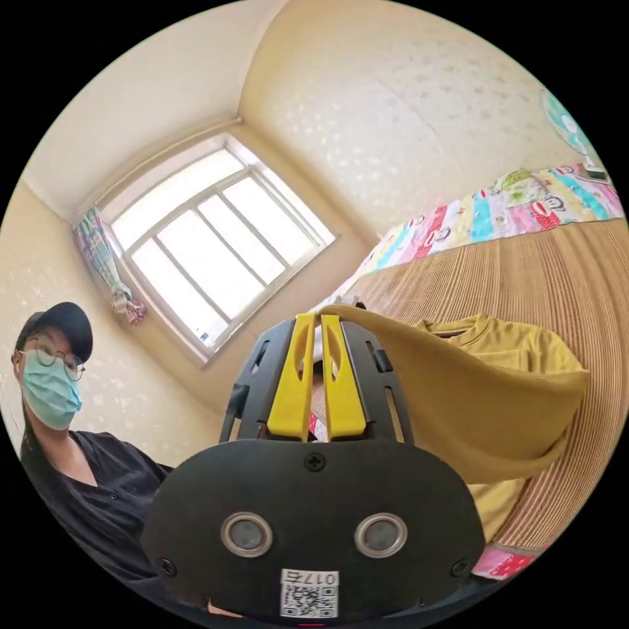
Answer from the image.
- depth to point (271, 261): 7.5 feet
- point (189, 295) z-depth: 6.3 feet
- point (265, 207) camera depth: 7.3 feet
